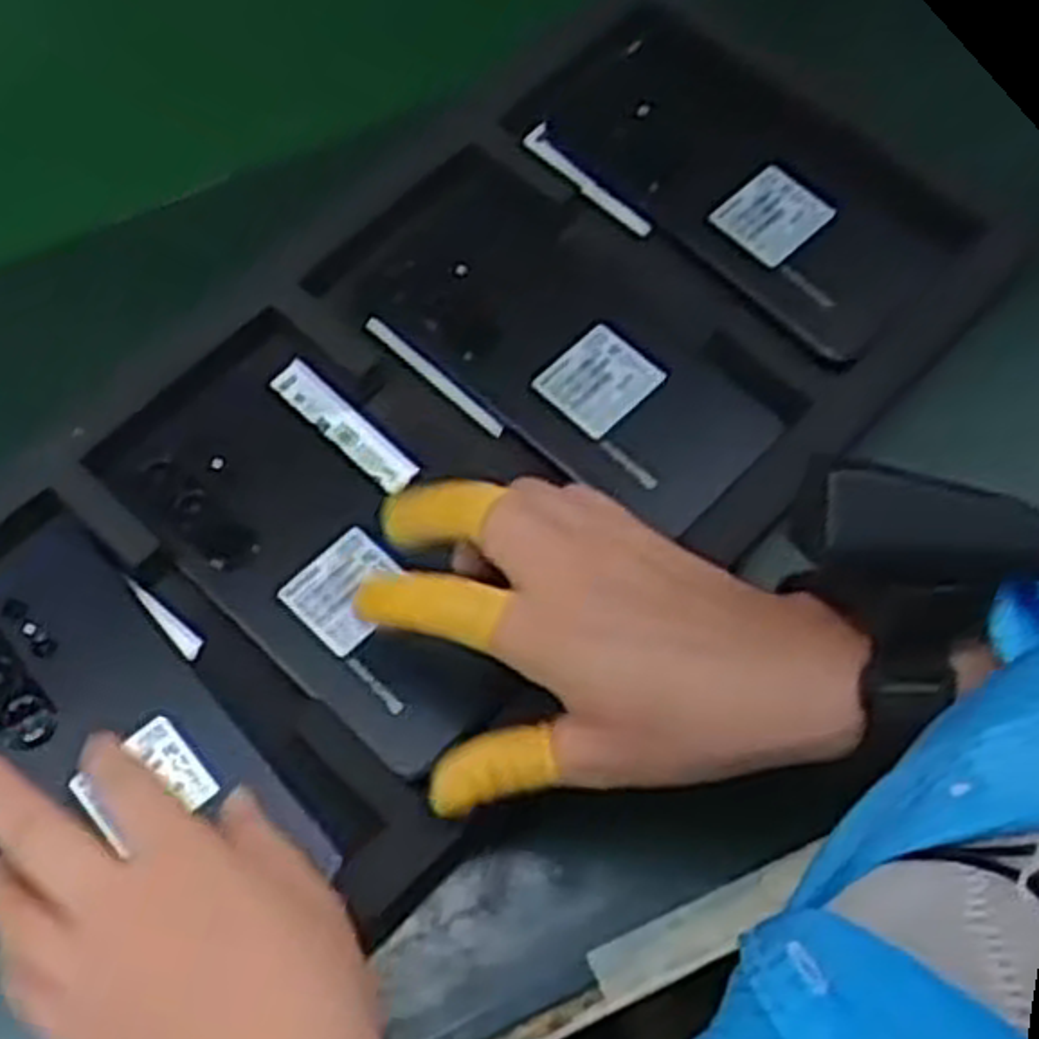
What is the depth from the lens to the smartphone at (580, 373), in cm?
53.5
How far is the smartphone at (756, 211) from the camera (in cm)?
56.0
